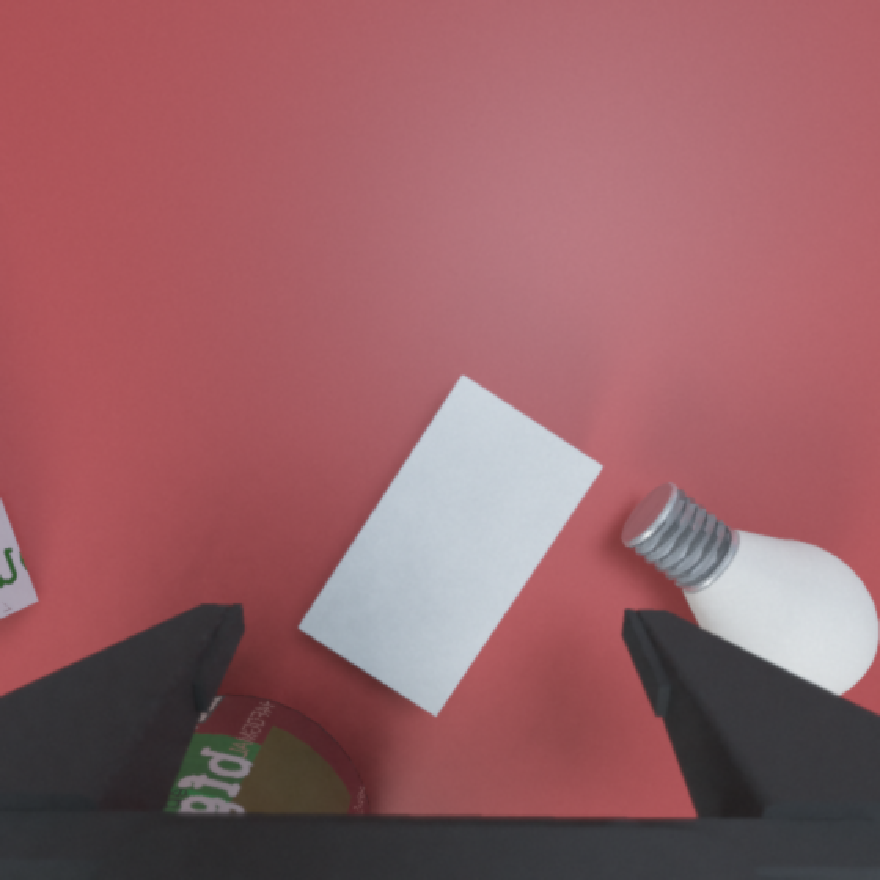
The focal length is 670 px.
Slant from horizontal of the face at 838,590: 39°
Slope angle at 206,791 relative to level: 90°
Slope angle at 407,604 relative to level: 0°
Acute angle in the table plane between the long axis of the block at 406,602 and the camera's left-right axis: 57°
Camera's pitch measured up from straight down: 3°
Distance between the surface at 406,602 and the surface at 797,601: 0.076 metres
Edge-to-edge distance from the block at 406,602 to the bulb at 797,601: 0.013 metres
